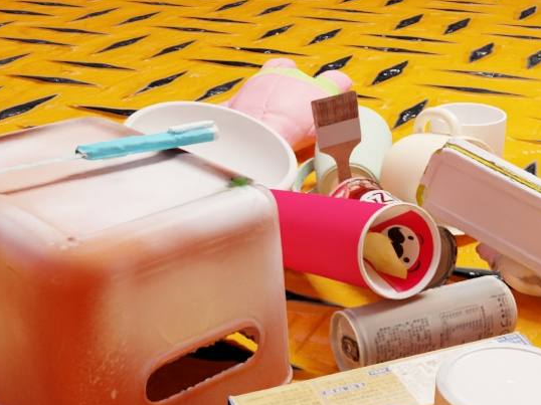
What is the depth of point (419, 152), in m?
0.858
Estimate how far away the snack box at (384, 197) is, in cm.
81.6
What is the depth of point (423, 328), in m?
0.662
